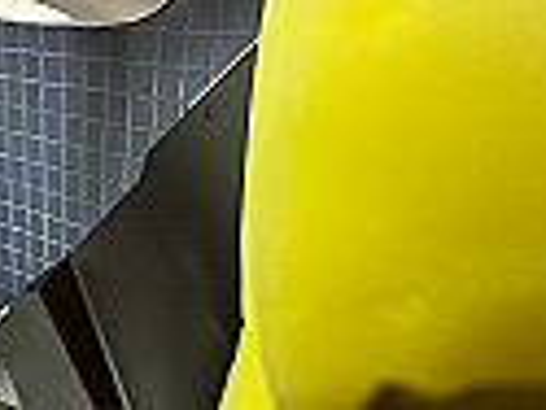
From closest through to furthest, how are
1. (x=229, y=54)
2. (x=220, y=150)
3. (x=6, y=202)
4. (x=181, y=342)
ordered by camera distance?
1. (x=220, y=150)
2. (x=181, y=342)
3. (x=229, y=54)
4. (x=6, y=202)

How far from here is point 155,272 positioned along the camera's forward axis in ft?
1.14

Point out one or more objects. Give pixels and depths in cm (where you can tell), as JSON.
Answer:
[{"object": "sponge", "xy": [438, 198]}, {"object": "floor", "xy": [32, 154], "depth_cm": 74.7}]

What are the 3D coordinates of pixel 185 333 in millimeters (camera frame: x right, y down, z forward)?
(-76, 112, 330)

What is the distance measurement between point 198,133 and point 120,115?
16.89 inches

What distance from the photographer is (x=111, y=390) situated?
390mm

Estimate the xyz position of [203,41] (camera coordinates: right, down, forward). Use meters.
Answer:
(-0.101, -0.236, 0.550)

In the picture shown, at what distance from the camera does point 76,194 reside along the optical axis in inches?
28.22

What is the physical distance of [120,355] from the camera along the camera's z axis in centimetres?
39.1

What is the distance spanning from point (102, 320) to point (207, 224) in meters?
0.21

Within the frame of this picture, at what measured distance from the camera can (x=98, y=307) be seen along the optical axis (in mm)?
407

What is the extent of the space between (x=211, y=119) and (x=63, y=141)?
1.852 ft

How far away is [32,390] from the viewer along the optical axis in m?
0.41

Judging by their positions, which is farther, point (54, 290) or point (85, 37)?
point (85, 37)

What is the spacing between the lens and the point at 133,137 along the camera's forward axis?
2.082ft

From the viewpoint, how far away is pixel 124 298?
377 millimetres

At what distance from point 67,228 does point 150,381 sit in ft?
1.62

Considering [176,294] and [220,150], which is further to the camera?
[176,294]
